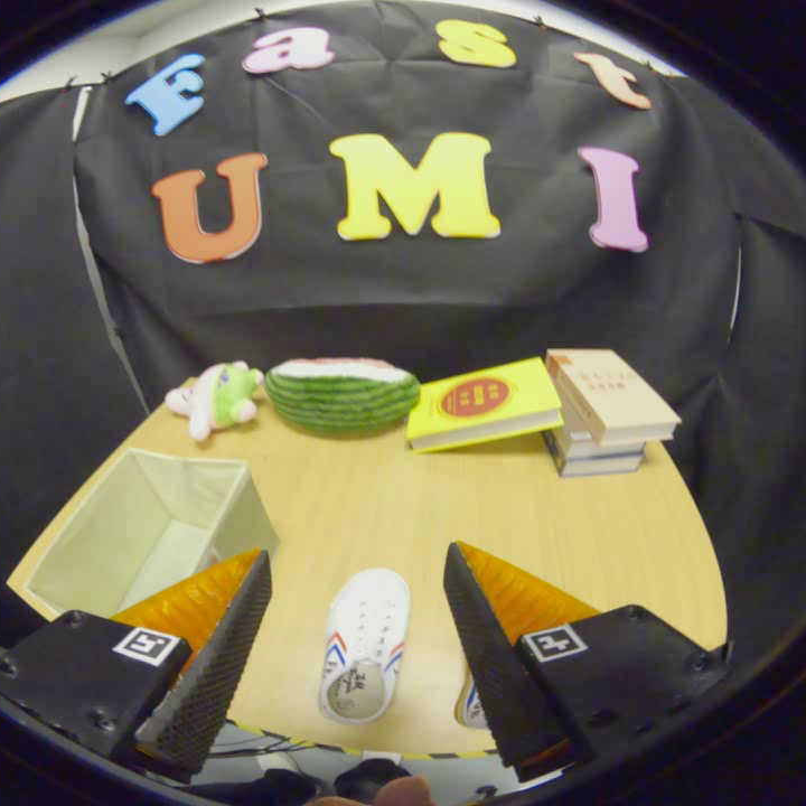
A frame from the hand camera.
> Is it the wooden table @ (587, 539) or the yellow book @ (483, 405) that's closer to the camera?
wooden table
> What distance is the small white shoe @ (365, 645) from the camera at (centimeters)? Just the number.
30.4
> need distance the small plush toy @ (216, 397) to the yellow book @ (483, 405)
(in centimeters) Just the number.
51.4
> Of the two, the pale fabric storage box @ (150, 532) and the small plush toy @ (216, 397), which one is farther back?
small plush toy
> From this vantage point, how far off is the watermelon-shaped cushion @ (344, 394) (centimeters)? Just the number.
63.6
